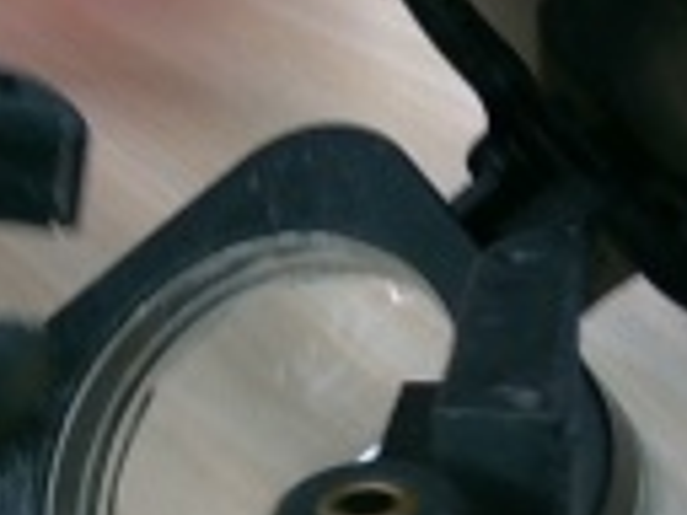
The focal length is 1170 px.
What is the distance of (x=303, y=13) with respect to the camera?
293mm

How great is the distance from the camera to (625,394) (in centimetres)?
21.2

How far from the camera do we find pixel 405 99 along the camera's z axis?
0.873 ft

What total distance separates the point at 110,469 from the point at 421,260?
0.053 m

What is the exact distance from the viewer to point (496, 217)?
0.477 ft

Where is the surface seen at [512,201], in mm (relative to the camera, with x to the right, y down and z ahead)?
(21, -7, 144)

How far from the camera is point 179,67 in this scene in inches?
11.92

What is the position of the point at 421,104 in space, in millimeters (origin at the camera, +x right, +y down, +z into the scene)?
(18, -34, 264)

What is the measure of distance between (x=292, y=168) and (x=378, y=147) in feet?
0.040

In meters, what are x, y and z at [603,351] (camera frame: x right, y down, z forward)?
(0.050, 0.018, 0.218)

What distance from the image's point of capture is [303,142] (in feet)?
0.529

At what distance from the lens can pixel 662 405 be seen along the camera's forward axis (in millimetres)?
208

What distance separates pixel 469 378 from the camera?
7.8 centimetres

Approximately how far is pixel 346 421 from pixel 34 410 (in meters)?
0.090

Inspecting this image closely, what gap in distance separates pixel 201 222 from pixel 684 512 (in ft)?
0.321

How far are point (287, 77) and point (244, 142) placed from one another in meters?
0.019

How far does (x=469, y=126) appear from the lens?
0.836ft
